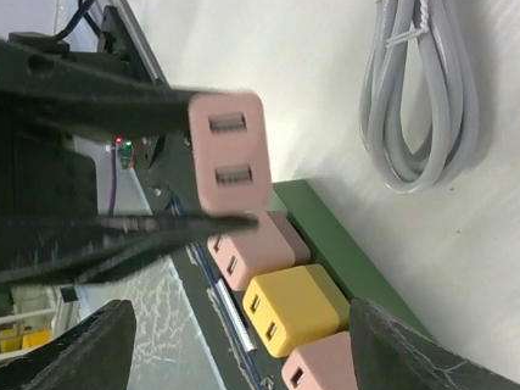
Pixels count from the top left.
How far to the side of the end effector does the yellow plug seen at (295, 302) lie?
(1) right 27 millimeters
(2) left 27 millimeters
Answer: (1)
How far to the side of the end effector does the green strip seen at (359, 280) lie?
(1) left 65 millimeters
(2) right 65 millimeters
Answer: (2)
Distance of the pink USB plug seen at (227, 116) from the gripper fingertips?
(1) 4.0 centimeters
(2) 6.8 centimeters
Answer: (2)
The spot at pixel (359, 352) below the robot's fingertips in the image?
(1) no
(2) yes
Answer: (2)
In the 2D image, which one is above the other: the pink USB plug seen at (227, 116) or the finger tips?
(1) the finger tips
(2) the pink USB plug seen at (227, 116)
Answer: (2)
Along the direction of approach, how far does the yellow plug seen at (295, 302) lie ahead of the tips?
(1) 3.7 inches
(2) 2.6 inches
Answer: (2)
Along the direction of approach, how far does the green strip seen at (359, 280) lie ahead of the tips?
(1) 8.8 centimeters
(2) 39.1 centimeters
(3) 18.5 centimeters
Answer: (1)
